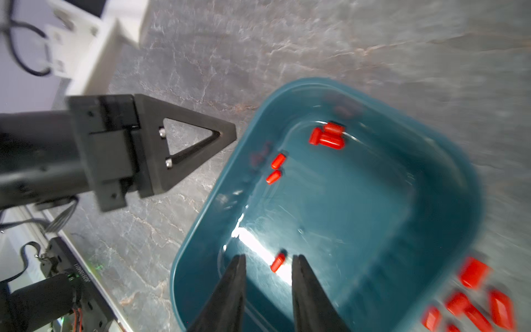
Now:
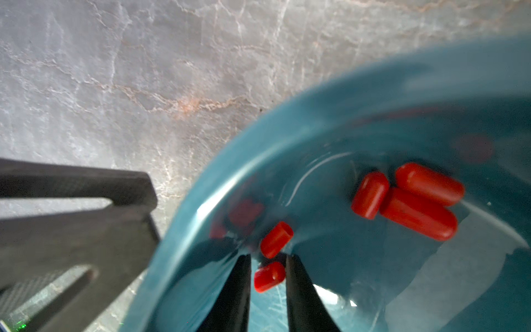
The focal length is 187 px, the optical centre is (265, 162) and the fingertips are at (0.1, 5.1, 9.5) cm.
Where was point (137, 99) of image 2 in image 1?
[214, 106]
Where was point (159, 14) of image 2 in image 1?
[230, 70]
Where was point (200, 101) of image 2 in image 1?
[246, 105]
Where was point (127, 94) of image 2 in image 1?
[209, 104]
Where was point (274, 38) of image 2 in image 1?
[279, 80]
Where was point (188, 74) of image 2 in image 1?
[241, 94]
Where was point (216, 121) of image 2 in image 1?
[252, 113]
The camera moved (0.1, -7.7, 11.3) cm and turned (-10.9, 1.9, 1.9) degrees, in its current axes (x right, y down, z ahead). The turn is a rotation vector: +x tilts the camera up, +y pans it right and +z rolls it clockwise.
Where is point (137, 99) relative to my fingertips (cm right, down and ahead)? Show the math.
Same point in image 1: (214, 106)
Lens distortion: small
Without the rotation = (214, 106) rotated by (10.9, -1.9, -1.9) degrees = (200, 66)
Disparity in x = 200 - 137 = 63 px
Pixels from centre = 200 - 265 = -65 px
Depth = (focal length * move right - pixels from centre * move ahead) / disparity = (187 * 0.1 - (-65) * 11.3) / 63 = (18.7 - (-734.5)) / 63 = 753.2 / 63 = 12.0 cm
Right of the camera: about -8.3 cm
Down from the camera: about -3.8 cm
Offset = (right, down, depth) - fingertips = (-8.3, -3.8, 12.0) - (0.1, 5.1, 9.5) = (-8.4, -8.9, 2.5) cm
Between the fingers? no
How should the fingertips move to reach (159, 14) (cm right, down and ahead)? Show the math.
Same point in image 1: (230, 70)
Lens distortion: small
Without the rotation = (230, 70) rotated by (10.9, -1.9, -1.9) degrees = (215, 21)
Disparity in x = 215 - 159 = 56 px
Pixels from centre = 215 - 265 = -50 px
Depth = (focal length * move right - pixels from centre * move ahead) / disparity = (187 * 0.1 - (-50) * 11.3) / 56 = (18.7 - (-565)) / 56 = 583.7 / 56 = 10.4 cm
Right of the camera: about -6.0 cm
Down from the camera: about -7.7 cm
Offset = (right, down, depth) - fingertips = (-6.0, -7.7, 10.4) - (0.1, 5.1, 9.5) = (-6.1, -12.8, 0.9) cm
Between the fingers? no
